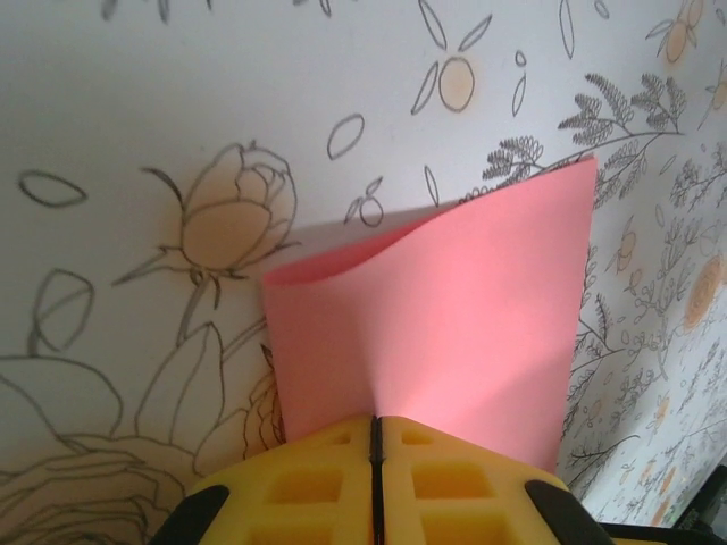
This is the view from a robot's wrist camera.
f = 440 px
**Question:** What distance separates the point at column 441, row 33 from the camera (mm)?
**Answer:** Roughly 75 millimetres.

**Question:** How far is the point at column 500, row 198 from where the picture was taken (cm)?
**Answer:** I'd say 9.8 centimetres.

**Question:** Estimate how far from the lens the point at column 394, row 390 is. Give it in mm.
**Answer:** Its depth is about 100 millimetres.

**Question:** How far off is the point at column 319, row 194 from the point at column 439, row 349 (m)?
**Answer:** Approximately 0.054 metres.

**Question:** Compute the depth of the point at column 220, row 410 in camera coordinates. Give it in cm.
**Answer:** Depth: 7.1 centimetres.

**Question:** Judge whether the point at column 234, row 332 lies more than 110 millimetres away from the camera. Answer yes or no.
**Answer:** No.

